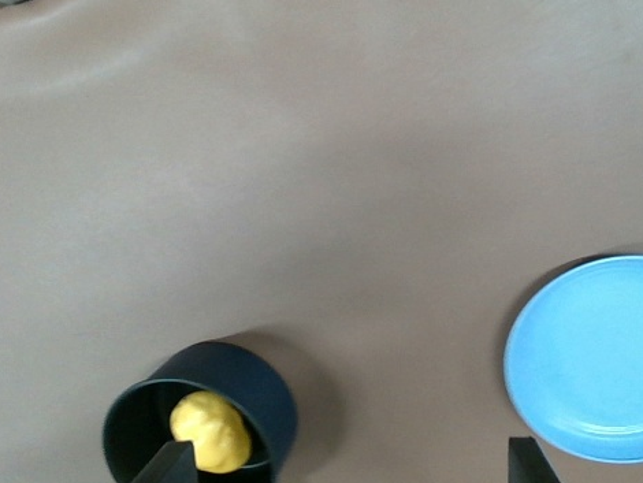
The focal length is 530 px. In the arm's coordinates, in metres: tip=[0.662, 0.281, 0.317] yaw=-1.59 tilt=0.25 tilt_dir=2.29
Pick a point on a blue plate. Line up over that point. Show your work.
Blue plate: pixel (628, 353)
Where the gripper would land: (439, 221)
Offset right in the picture: about 0.169 m
Offset up in the picture: about -0.113 m
Picture right, in the arm's axes = (cos(yaw), sin(yaw)) = (cos(-1.59), sin(-1.59)) = (-0.019, -1.000)
Picture up, in the arm's axes = (-sin(yaw), cos(yaw)) = (1.000, -0.019)
Move = offset right * picture right + offset up * picture up = 0.169 * (-0.019, -1.000) + (-0.113) * (1.000, -0.019) = (-0.116, -0.167) m
New position = tip + move = (0.662, 0.281) + (-0.116, -0.167) = (0.546, 0.114) m
Length of the move = sqrt((-0.116)^2 + (-0.167)^2) = 0.203 m
Already lined up (within 0.02 m)? 0.203 >= 0.02, so no
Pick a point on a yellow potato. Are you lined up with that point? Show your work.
Yellow potato: pixel (203, 419)
Where the gripper would land: (439, 221)
Offset right in the picture: about -0.216 m
Offset up in the picture: about -0.189 m
Picture right, in the arm's axes = (cos(yaw), sin(yaw)) = (cos(-1.59), sin(-1.59)) = (-0.019, -1.000)
Picture up, in the arm's axes = (-sin(yaw), cos(yaw)) = (1.000, -0.019)
Move = offset right * picture right + offset up * picture up = -0.216 * (-0.019, -1.000) + (-0.189) * (1.000, -0.019) = (-0.185, 0.220) m
New position = tip + move = (0.662, 0.281) + (-0.185, 0.220) = (0.477, 0.501) m
Length of the move = sqrt((-0.185)^2 + 0.220^2) = 0.287 m
Lined up (within 0.02 m)? 0.287 >= 0.02, so no
